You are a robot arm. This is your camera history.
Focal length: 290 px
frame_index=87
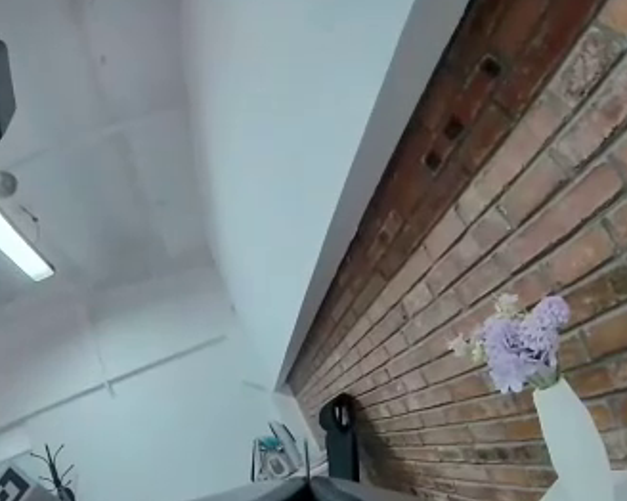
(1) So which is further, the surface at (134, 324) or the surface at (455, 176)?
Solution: surface at (134, 324)
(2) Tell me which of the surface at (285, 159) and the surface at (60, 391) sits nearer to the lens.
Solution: surface at (285, 159)
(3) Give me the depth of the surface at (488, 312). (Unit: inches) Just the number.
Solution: 19.6
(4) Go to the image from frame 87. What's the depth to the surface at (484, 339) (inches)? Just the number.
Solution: 13.6
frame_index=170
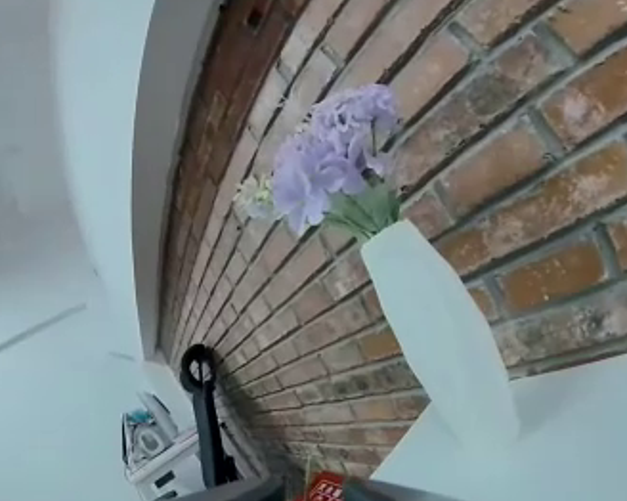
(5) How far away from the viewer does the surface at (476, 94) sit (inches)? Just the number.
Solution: 10.4
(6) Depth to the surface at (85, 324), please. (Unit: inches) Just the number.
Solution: 79.3
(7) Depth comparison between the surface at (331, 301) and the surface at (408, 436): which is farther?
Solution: surface at (331, 301)
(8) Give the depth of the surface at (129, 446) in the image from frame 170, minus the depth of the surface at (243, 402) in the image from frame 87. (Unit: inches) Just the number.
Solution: -41.8
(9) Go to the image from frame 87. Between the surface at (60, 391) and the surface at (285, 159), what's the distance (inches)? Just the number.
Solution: 119.5
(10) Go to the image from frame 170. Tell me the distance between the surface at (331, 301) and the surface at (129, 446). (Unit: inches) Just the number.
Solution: 67.7
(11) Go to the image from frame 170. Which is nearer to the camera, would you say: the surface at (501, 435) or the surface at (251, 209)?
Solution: surface at (501, 435)
